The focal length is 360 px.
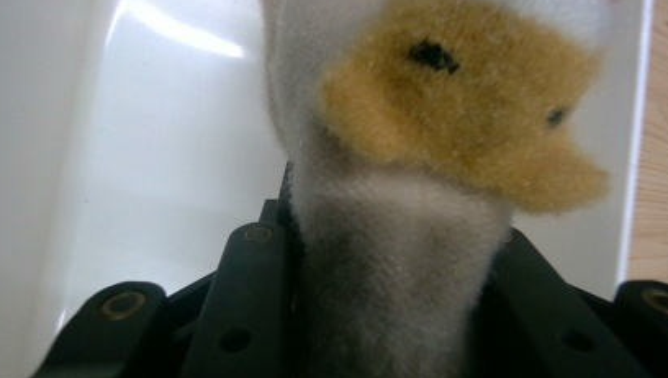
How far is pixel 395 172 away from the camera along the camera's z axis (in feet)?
0.199

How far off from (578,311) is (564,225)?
0.209 metres

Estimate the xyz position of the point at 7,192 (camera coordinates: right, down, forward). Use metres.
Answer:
(-0.134, 0.001, 0.144)

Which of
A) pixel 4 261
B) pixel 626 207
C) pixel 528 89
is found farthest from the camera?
pixel 626 207

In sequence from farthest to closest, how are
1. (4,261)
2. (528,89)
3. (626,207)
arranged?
(626,207) > (4,261) > (528,89)

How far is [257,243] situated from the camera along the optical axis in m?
0.077

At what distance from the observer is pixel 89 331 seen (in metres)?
0.054

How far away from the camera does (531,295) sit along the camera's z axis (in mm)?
62

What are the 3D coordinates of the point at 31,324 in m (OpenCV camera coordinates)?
(-0.126, 0.057, 0.146)

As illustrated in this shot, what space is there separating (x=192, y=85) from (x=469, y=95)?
0.484 feet

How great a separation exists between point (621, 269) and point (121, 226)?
1.027 ft

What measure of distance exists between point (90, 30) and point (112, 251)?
9.8 centimetres

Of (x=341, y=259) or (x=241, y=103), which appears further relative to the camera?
(x=241, y=103)

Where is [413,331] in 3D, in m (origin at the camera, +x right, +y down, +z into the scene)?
(0.014, 0.025, 0.062)

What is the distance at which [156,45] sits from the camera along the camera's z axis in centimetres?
16.4

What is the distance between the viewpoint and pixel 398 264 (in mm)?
60

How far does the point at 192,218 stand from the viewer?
167 millimetres

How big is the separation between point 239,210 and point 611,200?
0.252m

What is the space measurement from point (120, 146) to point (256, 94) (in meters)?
0.067

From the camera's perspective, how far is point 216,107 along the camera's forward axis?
0.563 ft

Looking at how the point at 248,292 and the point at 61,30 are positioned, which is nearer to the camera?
the point at 248,292

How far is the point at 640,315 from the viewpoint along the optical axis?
2.40 inches
